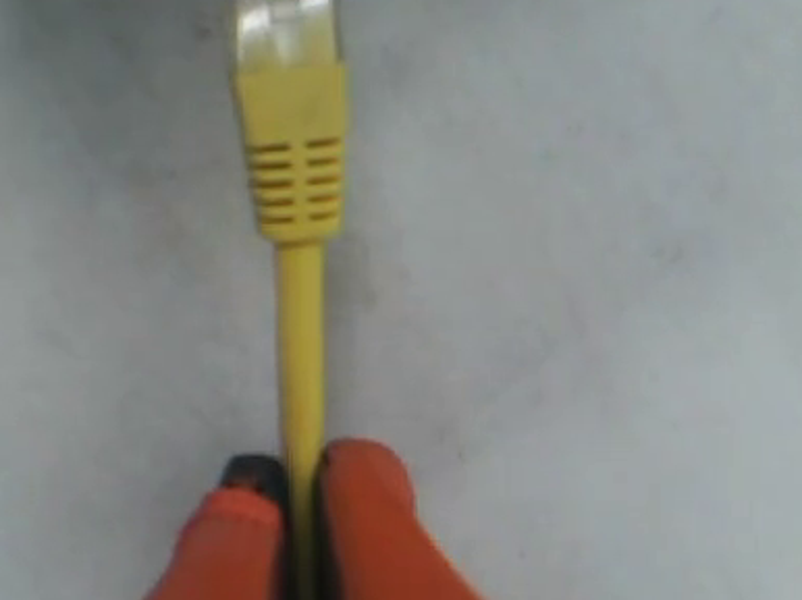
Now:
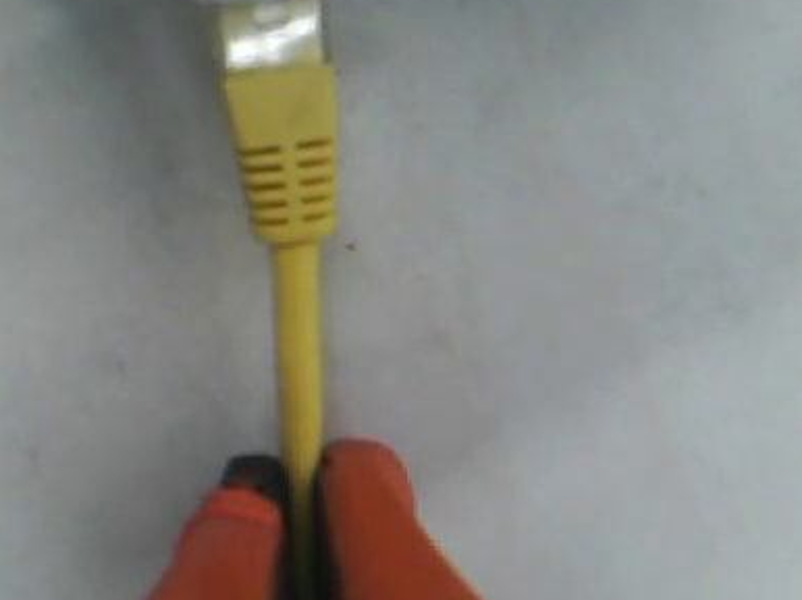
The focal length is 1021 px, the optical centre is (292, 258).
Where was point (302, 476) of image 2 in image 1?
on the gripper
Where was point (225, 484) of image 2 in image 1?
on the gripper
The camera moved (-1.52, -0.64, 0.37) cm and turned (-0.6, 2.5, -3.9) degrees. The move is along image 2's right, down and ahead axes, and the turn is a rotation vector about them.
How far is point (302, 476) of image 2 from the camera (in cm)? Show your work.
Same point in image 1: it moves with the camera, so can't triangulate
Depth by eye ≈ 10.9 cm
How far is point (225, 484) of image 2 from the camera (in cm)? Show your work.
Same point in image 1: it moves with the camera, so can't triangulate
Depth by eye ≈ 10.4 cm
